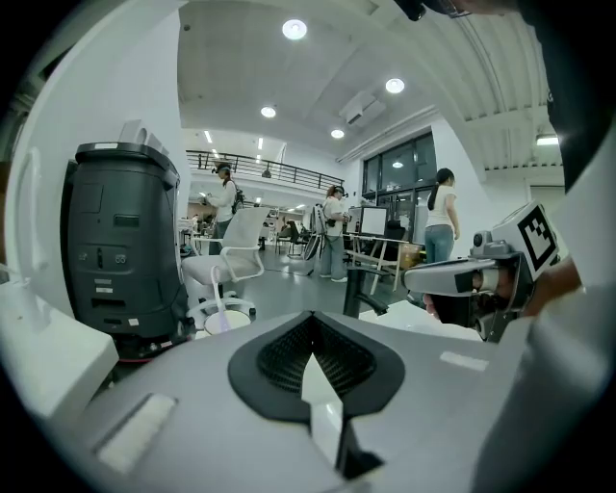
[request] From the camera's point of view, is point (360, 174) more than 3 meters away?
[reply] Yes.
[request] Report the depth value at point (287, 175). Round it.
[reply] Roughly 5.7 meters.
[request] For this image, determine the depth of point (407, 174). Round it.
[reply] Depth: 4.2 meters.
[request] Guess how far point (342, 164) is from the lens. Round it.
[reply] It's 6.5 meters away.
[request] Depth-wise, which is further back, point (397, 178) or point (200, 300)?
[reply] Point (397, 178) is the more distant one.
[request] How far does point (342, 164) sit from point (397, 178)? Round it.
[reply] The distance is about 2.9 meters.
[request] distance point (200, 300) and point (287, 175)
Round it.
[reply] approx 5.8 meters
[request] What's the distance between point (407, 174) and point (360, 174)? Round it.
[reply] Close to 2.2 meters.
